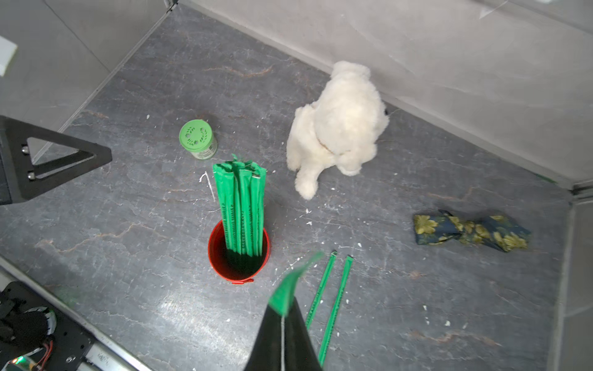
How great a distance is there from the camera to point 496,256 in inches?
17.14

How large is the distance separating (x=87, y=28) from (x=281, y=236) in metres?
0.650

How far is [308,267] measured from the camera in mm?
417

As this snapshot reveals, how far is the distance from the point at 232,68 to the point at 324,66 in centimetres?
24.0

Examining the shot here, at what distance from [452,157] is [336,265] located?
368mm

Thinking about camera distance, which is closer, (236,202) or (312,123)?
(236,202)

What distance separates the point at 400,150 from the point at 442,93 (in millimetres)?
153

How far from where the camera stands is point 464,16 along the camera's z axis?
0.360 metres

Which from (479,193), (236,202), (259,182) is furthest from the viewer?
(479,193)

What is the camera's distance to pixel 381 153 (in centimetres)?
48.8

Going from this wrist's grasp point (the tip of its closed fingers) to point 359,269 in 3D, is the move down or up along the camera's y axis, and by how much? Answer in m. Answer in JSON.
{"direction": "down", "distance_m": 0.107}

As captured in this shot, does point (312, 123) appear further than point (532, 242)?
No

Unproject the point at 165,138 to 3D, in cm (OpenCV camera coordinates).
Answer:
(-28.0, -10.3, 48.4)

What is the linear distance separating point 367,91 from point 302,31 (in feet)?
1.157

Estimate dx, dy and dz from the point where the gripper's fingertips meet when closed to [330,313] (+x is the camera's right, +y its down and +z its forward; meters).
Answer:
(0.085, 0.177, 0.303)

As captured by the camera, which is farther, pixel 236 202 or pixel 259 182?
pixel 236 202

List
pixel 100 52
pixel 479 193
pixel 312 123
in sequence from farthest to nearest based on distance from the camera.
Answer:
pixel 100 52 → pixel 479 193 → pixel 312 123

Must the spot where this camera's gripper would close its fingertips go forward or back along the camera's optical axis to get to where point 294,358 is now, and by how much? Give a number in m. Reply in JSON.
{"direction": "back", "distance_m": 0.034}

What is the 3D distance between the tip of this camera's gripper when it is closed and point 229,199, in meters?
0.190

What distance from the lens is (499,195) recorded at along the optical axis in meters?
0.469

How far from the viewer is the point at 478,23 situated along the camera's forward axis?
1.175 feet

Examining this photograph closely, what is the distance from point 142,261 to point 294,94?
48.2 centimetres

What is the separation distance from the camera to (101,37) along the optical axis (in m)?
0.528

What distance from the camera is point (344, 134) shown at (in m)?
0.285

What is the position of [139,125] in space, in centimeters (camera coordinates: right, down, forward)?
(-34.6, -13.3, 49.1)

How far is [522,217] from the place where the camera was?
457 mm

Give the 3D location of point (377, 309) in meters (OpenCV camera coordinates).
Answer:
(0.178, 0.223, 0.403)
